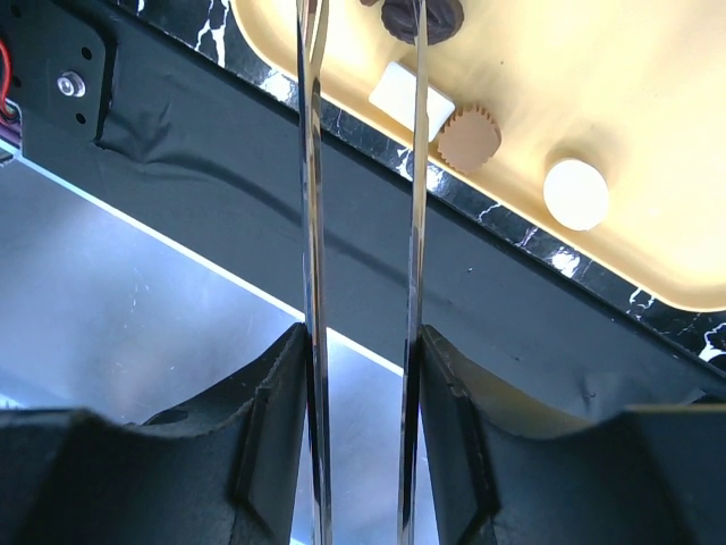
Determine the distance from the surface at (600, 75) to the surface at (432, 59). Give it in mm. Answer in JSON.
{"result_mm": 76}
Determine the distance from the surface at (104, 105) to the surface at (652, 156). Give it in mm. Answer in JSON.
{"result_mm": 297}
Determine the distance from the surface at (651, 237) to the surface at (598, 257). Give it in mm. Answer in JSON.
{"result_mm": 29}
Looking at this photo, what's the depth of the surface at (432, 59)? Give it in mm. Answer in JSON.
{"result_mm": 209}
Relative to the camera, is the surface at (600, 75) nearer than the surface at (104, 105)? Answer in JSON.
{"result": true}
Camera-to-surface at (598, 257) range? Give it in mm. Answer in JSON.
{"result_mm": 237}
